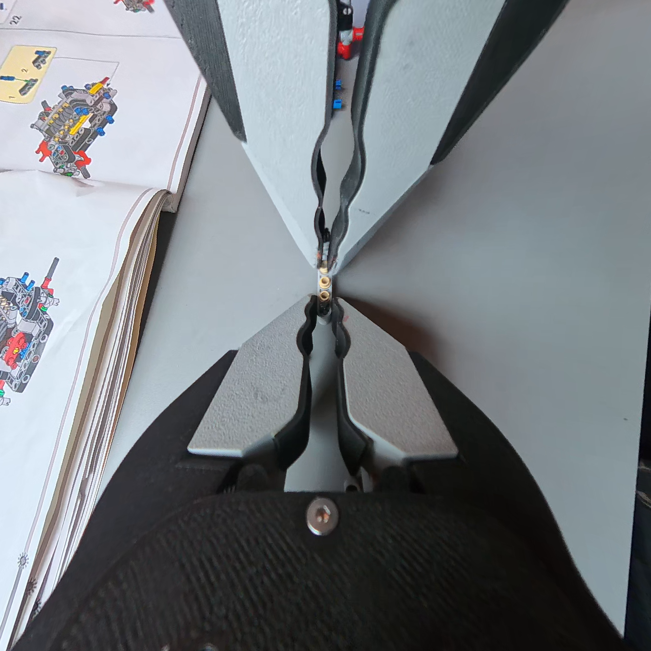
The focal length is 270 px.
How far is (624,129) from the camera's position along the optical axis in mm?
178

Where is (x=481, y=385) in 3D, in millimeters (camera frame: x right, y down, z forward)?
(81, 31, 143)

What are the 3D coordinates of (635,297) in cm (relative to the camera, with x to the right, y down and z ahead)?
(17.3, -1.6, 15.2)

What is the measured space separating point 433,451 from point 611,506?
0.137 m

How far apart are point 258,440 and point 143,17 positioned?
321 millimetres

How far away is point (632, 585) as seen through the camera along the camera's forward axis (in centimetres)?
18.0

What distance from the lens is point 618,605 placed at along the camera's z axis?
0.119 meters

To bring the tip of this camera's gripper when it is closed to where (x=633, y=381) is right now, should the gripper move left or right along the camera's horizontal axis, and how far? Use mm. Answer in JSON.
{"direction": "right", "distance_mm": 160}

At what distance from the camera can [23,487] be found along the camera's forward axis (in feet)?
0.426

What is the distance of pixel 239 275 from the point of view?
0.160 meters

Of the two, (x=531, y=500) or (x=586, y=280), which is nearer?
(x=531, y=500)

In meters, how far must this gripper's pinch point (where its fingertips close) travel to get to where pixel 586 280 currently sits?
0.149

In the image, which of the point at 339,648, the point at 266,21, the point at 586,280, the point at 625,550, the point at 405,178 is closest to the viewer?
the point at 339,648

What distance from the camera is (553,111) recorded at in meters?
0.183

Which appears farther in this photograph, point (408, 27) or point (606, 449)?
point (606, 449)

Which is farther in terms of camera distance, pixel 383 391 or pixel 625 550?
pixel 625 550

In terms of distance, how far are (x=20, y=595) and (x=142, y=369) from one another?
0.102 meters

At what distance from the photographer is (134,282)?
0.147 m

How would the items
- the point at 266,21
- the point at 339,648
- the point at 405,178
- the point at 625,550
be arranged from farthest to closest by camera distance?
the point at 625,550
the point at 405,178
the point at 266,21
the point at 339,648

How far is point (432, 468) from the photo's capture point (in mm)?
62

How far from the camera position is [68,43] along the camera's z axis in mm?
201

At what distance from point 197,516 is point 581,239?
223 millimetres

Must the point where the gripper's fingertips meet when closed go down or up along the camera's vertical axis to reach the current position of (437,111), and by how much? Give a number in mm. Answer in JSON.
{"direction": "up", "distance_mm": 43}

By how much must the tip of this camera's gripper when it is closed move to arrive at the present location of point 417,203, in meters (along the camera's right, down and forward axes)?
(0.057, -0.060, 0.017)

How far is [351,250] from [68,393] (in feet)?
0.495

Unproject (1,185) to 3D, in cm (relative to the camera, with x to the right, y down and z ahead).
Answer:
(-18.9, -8.2, 16.0)

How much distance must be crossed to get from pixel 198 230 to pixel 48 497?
151 mm
